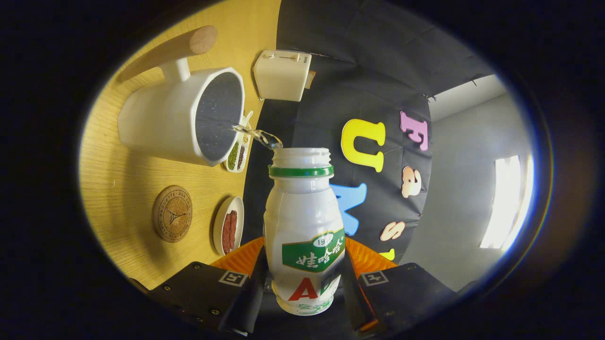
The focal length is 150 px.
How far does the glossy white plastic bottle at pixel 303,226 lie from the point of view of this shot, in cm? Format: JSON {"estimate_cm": 8.3}
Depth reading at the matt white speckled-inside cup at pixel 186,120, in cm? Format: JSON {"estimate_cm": 4.7}
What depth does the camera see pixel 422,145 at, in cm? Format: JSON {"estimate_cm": 103.8}
